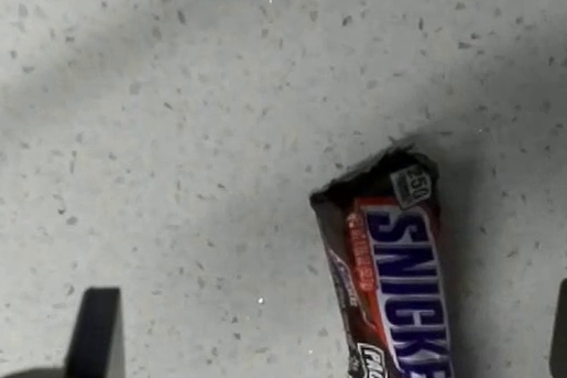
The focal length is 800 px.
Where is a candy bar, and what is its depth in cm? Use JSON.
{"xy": [401, 323], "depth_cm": 22.6}
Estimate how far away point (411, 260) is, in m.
0.22
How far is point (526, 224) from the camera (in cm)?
24.4
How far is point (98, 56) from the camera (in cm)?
23.3
